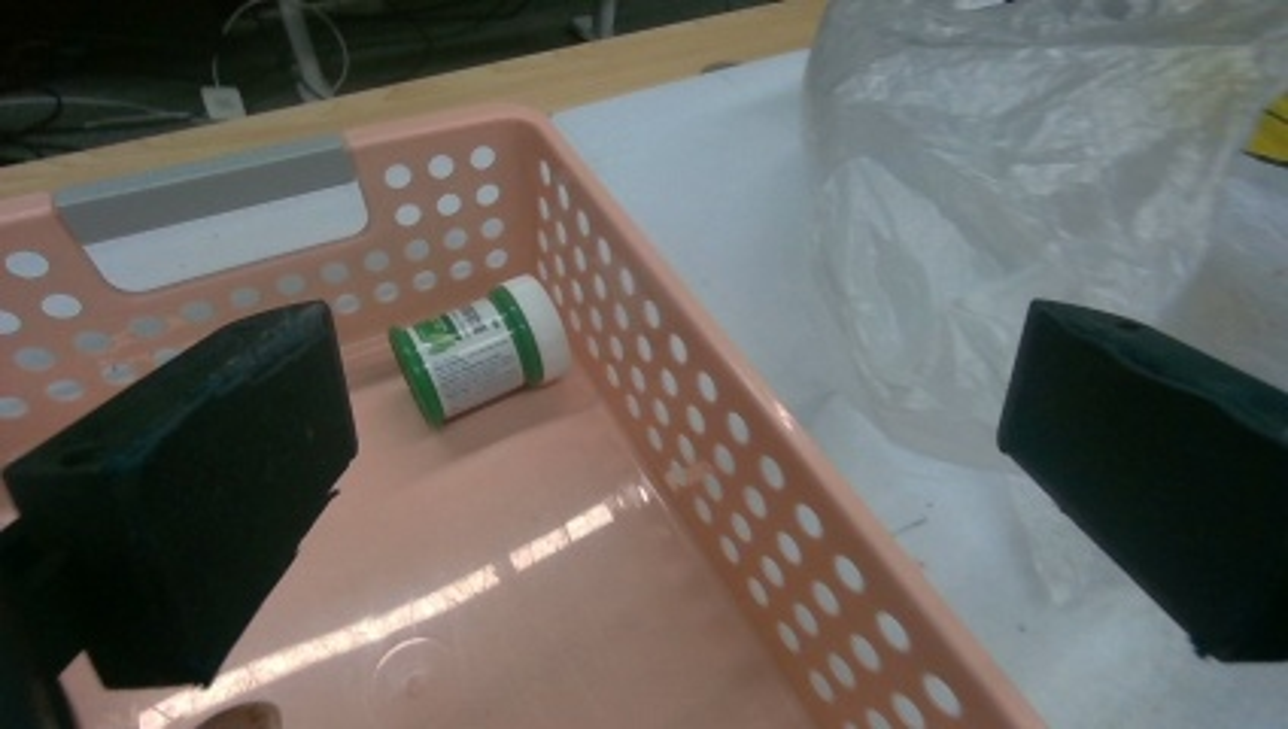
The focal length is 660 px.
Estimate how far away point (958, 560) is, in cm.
23.3
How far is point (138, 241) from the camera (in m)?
0.224
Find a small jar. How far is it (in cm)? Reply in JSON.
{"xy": [484, 350], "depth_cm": 22.7}
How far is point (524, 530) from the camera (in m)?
0.223
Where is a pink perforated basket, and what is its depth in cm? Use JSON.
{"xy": [602, 557], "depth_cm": 22.0}
